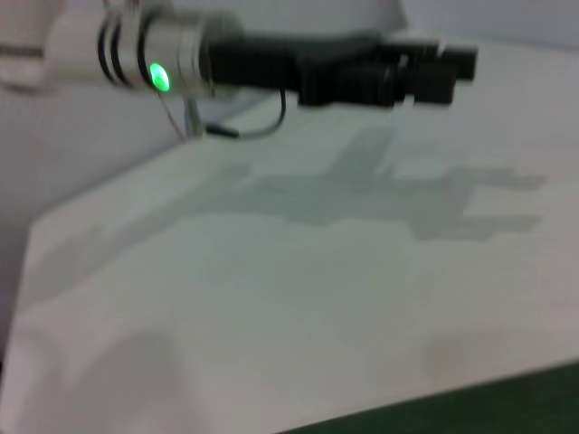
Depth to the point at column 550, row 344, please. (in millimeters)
292 mm

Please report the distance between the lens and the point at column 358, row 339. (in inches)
13.5 in

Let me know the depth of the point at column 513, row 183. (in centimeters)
43.2 cm

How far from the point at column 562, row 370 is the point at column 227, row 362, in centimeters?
20.1 cm

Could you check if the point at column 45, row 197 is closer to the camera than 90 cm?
Yes

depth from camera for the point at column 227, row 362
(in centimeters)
36.7 cm

